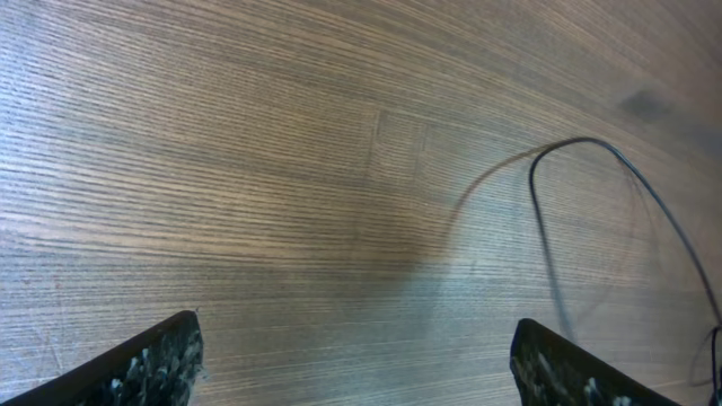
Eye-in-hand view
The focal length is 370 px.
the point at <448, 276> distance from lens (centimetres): 26.5
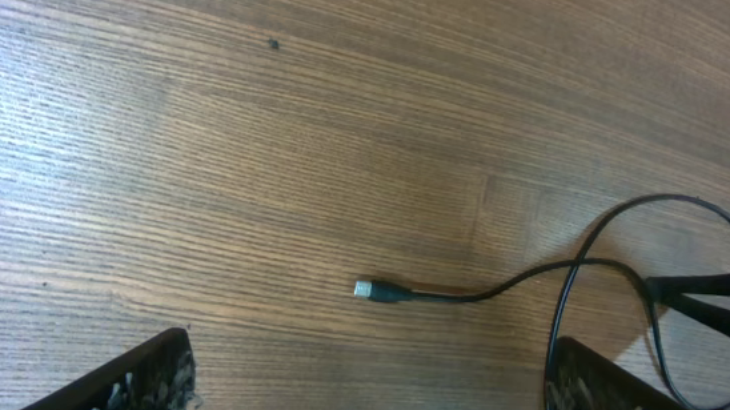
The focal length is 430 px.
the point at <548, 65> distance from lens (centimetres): 24.8
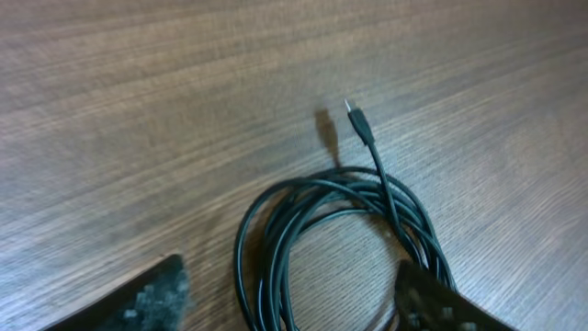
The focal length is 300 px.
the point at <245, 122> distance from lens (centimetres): 15.9
